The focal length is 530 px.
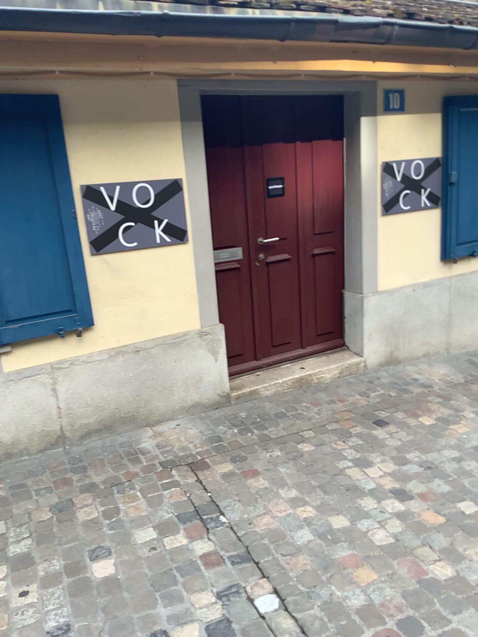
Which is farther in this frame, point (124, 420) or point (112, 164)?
point (124, 420)

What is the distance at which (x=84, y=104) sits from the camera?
2.83m

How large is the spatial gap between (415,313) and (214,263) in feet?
6.01

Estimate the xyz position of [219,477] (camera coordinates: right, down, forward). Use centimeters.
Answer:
(-10, 87, 274)

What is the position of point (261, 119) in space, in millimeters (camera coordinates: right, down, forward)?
(161, -1314, 3600)

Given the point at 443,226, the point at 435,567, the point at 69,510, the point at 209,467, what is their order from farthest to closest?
the point at 443,226, the point at 209,467, the point at 69,510, the point at 435,567

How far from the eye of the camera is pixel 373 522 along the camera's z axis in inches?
92.7

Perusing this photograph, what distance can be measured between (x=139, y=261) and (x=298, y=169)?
1.44 meters

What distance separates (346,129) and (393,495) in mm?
2526

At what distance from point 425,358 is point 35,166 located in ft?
11.0

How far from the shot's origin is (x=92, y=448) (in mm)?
3061

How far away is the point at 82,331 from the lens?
304 cm

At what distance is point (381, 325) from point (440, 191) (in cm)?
118

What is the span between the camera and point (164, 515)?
96.2 inches

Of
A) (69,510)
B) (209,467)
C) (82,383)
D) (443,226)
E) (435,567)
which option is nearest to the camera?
(435,567)

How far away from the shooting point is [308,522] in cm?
236

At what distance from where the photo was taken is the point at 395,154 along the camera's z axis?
396cm

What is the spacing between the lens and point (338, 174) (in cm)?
393

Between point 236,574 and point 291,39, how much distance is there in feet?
8.70

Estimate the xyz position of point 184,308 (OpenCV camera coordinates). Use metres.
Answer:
(-0.34, -0.02, 3.36)

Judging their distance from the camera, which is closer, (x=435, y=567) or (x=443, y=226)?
(x=435, y=567)

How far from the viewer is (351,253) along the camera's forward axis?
3.98 metres

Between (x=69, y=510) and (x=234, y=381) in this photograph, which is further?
(x=234, y=381)
